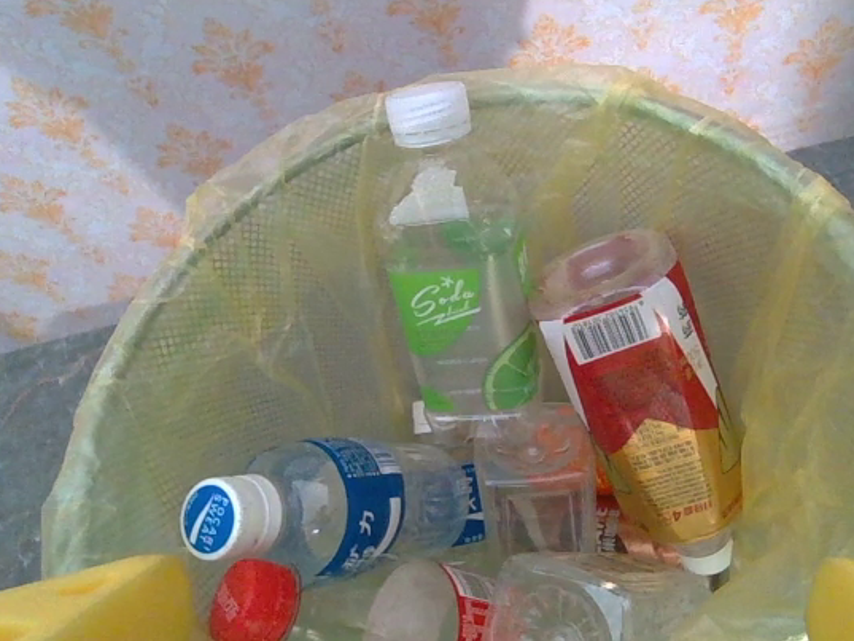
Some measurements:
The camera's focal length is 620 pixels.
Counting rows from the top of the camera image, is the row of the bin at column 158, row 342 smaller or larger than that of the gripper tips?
smaller

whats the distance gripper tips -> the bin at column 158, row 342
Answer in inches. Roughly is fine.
roughly 8 in

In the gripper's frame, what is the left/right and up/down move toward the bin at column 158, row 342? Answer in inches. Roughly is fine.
left: 5 in, down: 1 in

